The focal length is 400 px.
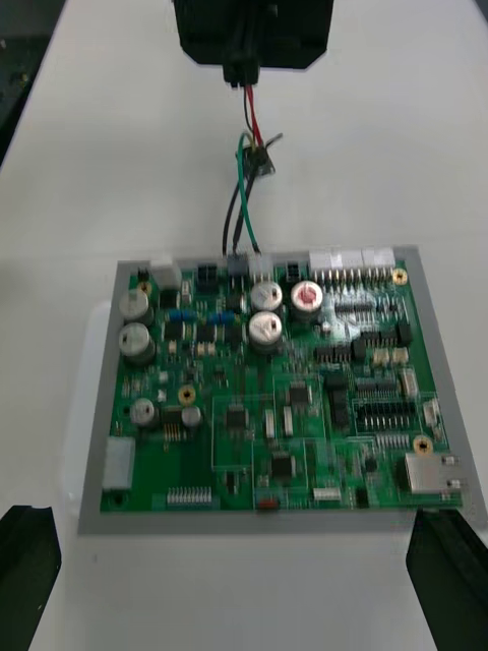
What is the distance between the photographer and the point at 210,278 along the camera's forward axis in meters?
0.239

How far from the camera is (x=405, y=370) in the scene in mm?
210

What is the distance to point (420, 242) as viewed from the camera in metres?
0.426

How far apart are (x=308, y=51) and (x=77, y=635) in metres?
0.479

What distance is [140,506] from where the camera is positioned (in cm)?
19.4

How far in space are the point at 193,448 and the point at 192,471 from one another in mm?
11

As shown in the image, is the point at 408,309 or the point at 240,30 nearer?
the point at 408,309

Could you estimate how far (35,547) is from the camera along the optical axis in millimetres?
83

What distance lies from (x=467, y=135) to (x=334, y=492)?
50.8 cm

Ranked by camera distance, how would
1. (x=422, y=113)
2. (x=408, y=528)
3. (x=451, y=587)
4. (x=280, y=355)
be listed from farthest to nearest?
(x=422, y=113) → (x=280, y=355) → (x=408, y=528) → (x=451, y=587)

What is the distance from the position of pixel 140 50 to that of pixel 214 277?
2.028ft

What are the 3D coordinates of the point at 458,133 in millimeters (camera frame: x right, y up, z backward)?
(279, 245, -503)

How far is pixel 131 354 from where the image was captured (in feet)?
0.705

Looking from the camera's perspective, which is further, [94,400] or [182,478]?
[94,400]

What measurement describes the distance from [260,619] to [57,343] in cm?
30.3

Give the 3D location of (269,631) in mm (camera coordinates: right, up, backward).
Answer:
(23, -218, -283)

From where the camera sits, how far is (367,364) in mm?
214

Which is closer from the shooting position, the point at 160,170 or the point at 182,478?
the point at 182,478

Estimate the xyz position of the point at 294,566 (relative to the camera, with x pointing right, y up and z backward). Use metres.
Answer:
(0.042, -0.182, -0.300)

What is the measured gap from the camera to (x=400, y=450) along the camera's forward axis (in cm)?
19.5

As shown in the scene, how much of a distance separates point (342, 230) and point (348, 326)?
0.247 metres

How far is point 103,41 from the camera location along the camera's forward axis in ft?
2.237

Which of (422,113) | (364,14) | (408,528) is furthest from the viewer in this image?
(364,14)
